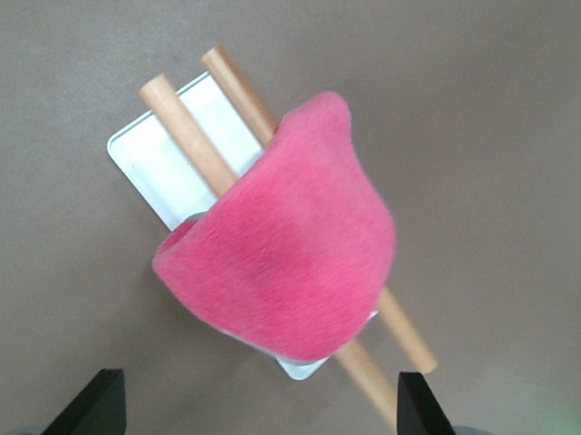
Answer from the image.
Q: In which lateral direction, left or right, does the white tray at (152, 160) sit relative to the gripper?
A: left
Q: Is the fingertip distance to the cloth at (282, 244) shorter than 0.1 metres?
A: yes
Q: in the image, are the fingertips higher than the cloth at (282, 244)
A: no
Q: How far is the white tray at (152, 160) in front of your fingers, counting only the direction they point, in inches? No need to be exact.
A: 7 inches
